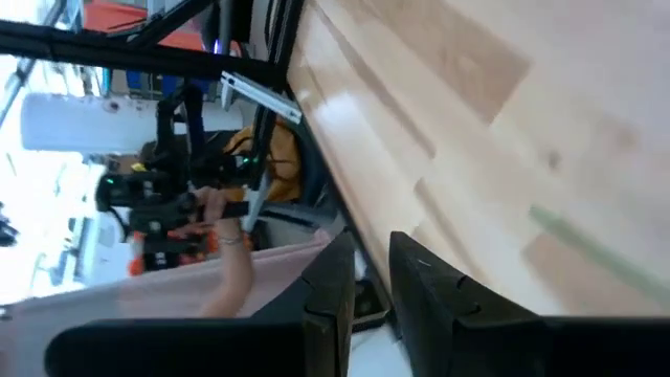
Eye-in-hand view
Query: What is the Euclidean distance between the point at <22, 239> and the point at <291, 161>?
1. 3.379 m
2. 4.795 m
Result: 1.
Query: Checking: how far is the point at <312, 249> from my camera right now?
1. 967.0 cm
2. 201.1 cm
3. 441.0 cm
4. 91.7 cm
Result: 2.
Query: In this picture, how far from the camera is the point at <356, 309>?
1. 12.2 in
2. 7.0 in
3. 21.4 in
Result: 1.
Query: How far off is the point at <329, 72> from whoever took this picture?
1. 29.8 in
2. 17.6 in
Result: 2.
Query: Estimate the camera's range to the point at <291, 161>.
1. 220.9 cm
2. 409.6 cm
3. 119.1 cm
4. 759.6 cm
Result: 3.
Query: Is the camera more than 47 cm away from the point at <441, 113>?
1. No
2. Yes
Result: 1.
